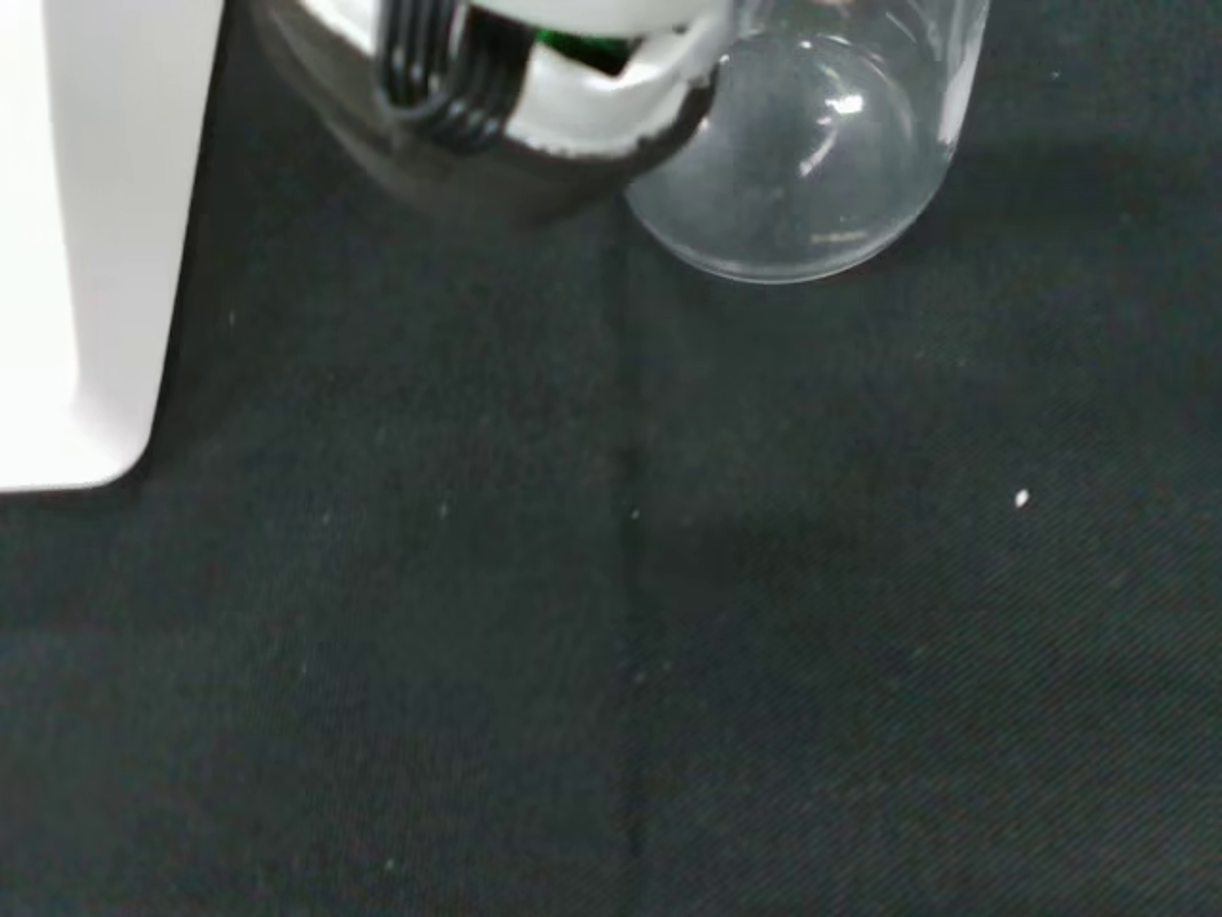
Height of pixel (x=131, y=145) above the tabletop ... 26 millimeters.
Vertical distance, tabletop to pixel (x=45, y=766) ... 0 millimeters.
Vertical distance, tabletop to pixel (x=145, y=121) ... 24 millimeters.
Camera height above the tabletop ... 139 millimeters.
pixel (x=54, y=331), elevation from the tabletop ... 27 millimeters.
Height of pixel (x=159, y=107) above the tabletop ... 22 millimeters.
